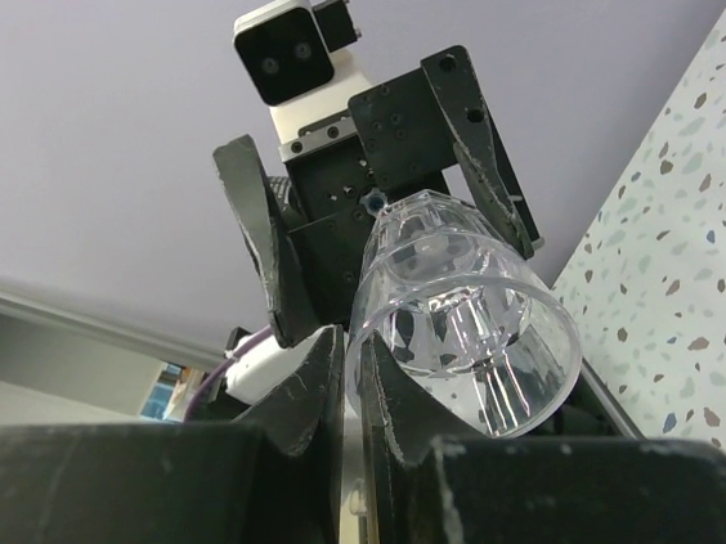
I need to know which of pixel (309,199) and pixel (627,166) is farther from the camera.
pixel (627,166)
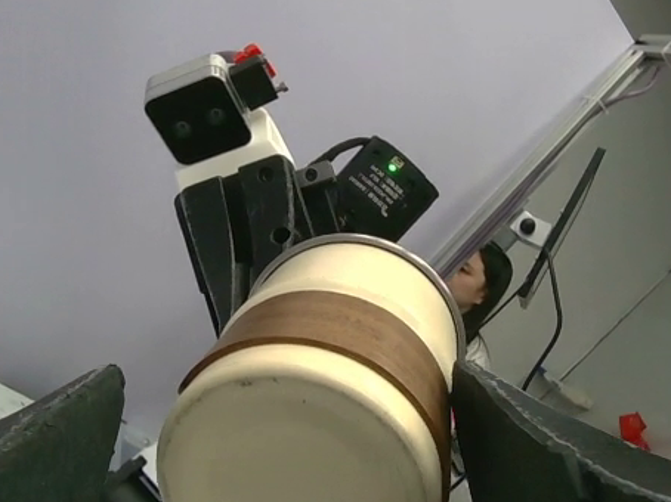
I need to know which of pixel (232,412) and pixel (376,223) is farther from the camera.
pixel (376,223)
